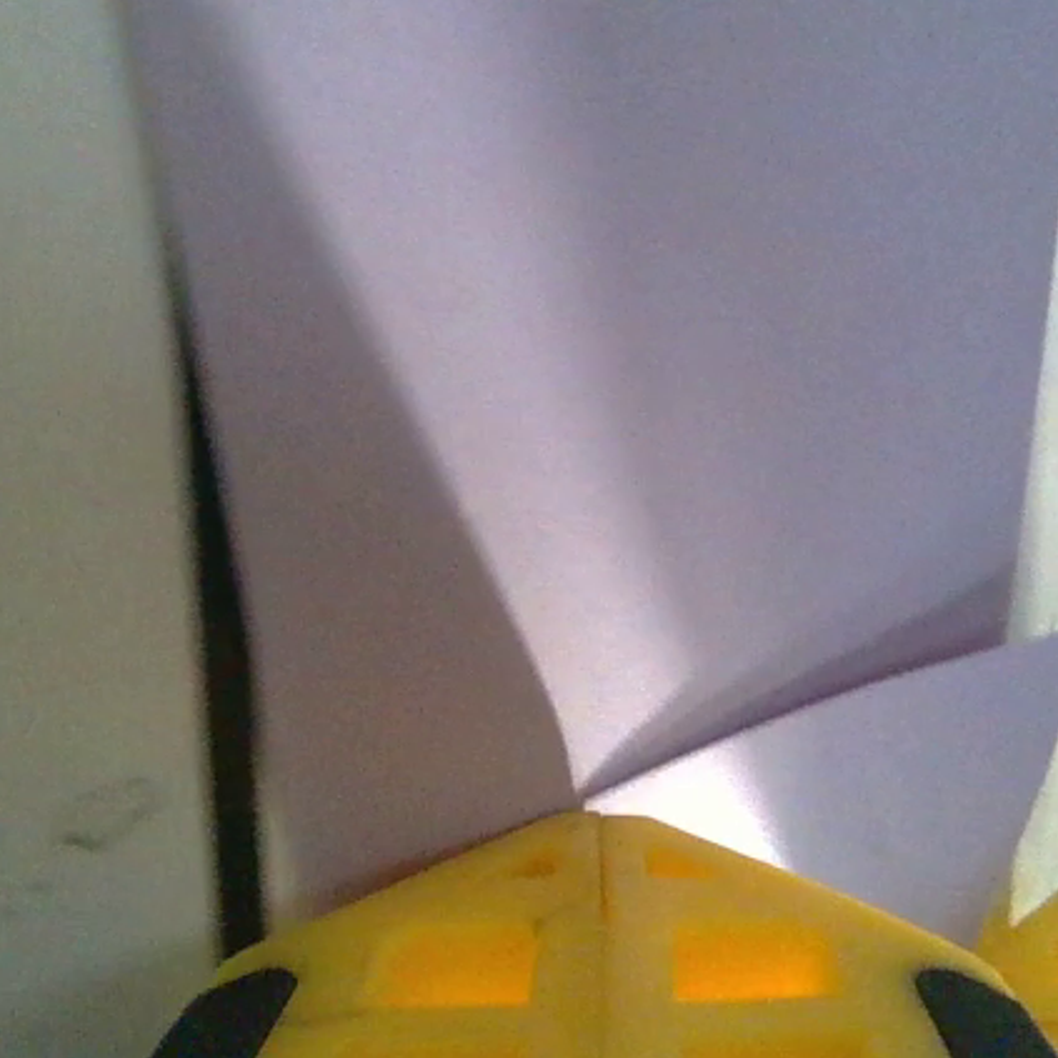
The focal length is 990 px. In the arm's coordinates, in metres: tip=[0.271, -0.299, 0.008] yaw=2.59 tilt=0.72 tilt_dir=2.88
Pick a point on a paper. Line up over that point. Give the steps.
Paper: at (614, 228)
Spot straight below the gripper: (577, 856)
Error right in the image ≈ 0.003 m
Error up in the image ≈ 0.058 m
Image right, in the arm's axes = (cos(yaw), sin(yaw)) = (cos(2.59), sin(2.59)) = (-0.852, 0.524)
Image up, in the arm's axes = (-sin(yaw), cos(yaw)) = (-0.524, -0.852)
Move = error right * image right + error up * image up = 0.003 * (-0.852, 0.524) + 0.058 * (-0.524, -0.852) = (-0.033, -0.048) m
Target = tip + move = (0.271, -0.299) + (-0.033, -0.048) = (0.238, -0.347) m
Distance to move = sqrt((-0.033)^2 + (-0.048)^2) = 0.058 m
Lined up before moving (within 0.02 m)? 0.058 >= 0.02, so no
